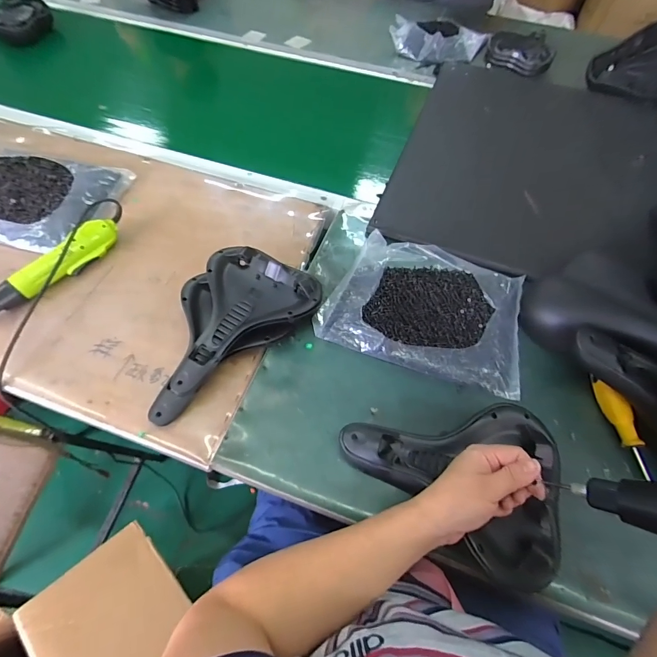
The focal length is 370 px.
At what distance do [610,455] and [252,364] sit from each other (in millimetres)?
494

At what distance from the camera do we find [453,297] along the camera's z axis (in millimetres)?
591

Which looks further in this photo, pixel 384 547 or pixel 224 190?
pixel 224 190

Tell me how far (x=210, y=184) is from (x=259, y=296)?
33.6 centimetres

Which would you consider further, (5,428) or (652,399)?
(5,428)

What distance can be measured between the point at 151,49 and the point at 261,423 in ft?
5.680

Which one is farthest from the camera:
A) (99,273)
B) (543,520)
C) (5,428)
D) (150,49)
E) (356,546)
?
(150,49)

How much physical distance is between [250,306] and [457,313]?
0.318m

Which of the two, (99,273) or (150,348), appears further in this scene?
(99,273)

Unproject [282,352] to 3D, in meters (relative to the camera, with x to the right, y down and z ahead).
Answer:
(-0.068, 0.035, 0.564)

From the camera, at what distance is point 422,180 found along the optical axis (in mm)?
944

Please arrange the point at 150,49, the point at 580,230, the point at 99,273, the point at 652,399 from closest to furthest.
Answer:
the point at 652,399 → the point at 580,230 → the point at 99,273 → the point at 150,49

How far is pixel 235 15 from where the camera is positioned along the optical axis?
1.420 metres

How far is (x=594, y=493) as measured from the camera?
0.304 metres

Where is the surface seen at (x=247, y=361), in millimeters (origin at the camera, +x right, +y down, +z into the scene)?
(-121, 48, 560)

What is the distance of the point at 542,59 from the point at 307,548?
1.193 metres

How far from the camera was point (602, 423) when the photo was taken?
1.651ft

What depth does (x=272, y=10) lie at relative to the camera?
4.498ft

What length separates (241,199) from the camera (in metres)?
0.723

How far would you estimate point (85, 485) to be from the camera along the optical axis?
1.182m

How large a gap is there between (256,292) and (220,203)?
0.268m

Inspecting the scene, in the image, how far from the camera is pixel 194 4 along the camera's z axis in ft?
3.701

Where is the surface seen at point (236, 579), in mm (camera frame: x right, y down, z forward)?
(-80, 220, 335)
